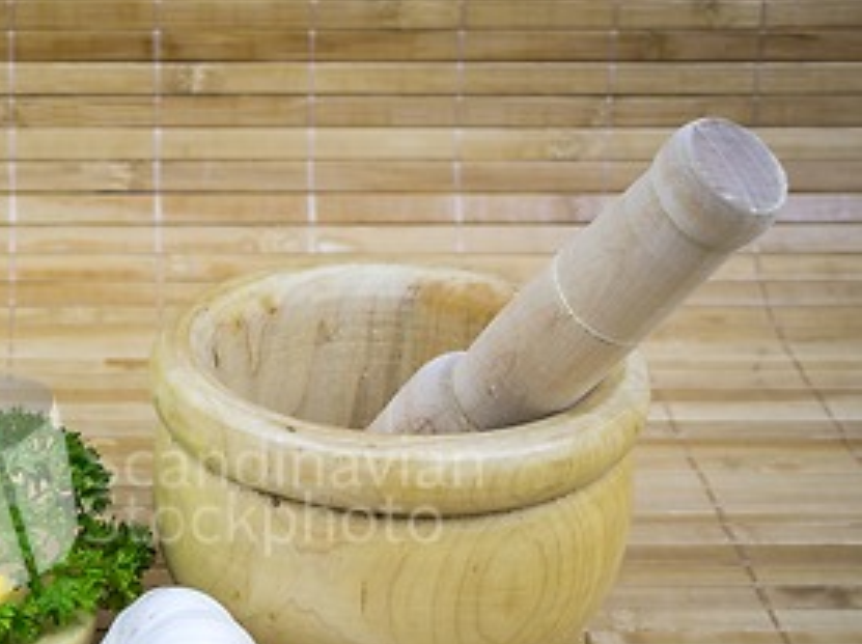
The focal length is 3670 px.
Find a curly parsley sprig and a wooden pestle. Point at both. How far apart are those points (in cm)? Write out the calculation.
Curly parsley sprig: at (42, 539), depth ≈ 98.7 cm
Wooden pestle: at (602, 287), depth ≈ 92.1 cm
Gap across the image ≈ 15.5 cm
Depth gap = 98.7 - 92.1 = 6.6 cm
Straight-line distance = √(gap across the image² + depth gap²) = √(15.5² + 6.6²) = 16.8 cm
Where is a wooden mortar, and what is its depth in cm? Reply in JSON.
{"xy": [378, 508], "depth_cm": 92.1}
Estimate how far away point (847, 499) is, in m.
1.112
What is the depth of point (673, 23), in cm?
127.3
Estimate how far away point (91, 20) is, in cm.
127.0
